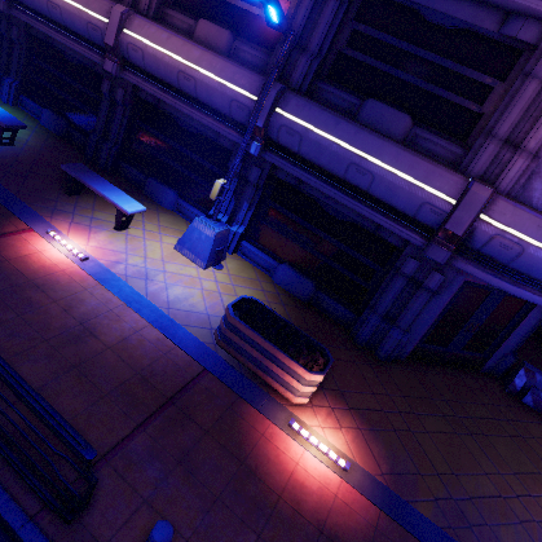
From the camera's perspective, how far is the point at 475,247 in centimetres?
851

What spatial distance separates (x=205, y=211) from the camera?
39.8ft

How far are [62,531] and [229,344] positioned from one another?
13.2ft

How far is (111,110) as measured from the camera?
12.3 m

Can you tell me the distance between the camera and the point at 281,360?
774 centimetres

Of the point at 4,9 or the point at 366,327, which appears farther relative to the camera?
the point at 4,9

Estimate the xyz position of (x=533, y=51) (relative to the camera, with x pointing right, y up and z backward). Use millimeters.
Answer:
(5053, 4270, -7914)

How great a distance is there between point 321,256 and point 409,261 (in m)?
2.32

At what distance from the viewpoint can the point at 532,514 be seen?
842 centimetres

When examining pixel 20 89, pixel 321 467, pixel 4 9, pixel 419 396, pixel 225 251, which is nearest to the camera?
pixel 321 467

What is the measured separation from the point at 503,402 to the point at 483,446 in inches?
98.1

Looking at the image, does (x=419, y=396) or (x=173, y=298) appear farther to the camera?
(x=419, y=396)

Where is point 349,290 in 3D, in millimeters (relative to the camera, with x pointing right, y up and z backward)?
(2040, -460, -11041)

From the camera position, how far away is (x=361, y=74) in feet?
30.8

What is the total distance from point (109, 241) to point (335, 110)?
6.20m

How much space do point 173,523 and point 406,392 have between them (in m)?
6.24

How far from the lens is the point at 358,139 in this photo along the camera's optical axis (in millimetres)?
8659

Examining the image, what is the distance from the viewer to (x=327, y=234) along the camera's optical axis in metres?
10.8

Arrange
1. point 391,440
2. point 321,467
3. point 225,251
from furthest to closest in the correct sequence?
1. point 225,251
2. point 391,440
3. point 321,467

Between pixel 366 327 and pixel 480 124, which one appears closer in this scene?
pixel 480 124

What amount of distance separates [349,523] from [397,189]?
5957mm

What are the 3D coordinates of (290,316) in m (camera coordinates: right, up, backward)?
(0.46, -1.08, -10.43)

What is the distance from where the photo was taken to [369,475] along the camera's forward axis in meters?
7.39
